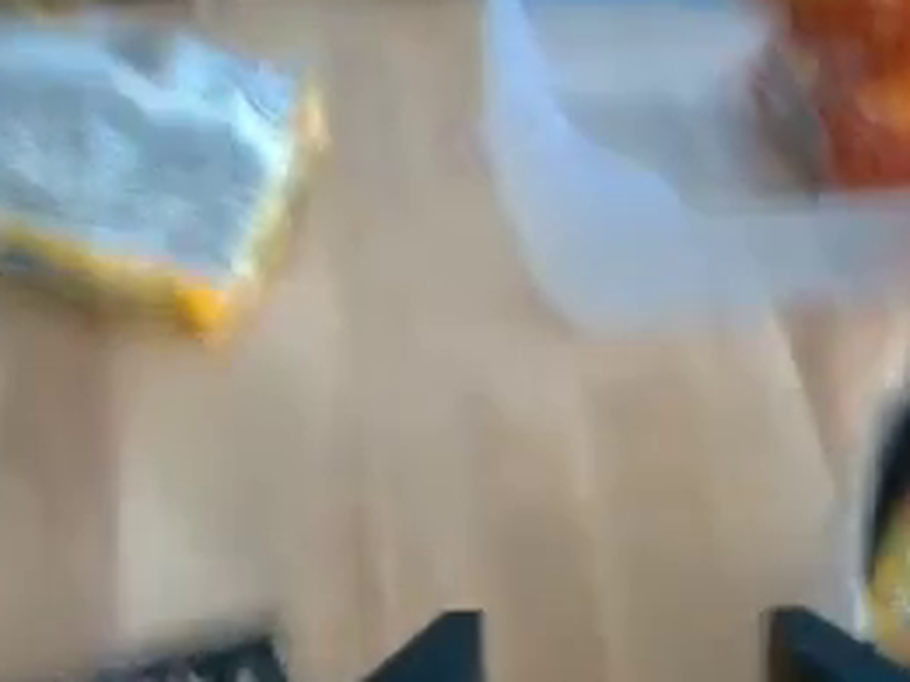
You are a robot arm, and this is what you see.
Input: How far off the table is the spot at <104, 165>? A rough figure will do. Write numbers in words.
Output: Thirty-two millimetres.
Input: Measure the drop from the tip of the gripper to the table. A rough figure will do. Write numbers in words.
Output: One hundred ninety-four millimetres.
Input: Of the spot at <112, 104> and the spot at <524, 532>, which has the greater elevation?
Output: The spot at <112, 104>.
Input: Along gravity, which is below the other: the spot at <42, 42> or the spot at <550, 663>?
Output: The spot at <550, 663>.
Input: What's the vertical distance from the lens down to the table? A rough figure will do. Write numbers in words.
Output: Two hundred ninety-one millimetres.
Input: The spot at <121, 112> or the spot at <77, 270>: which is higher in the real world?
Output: The spot at <121, 112>.
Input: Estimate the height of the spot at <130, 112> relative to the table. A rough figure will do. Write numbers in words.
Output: Thirty-eight millimetres.
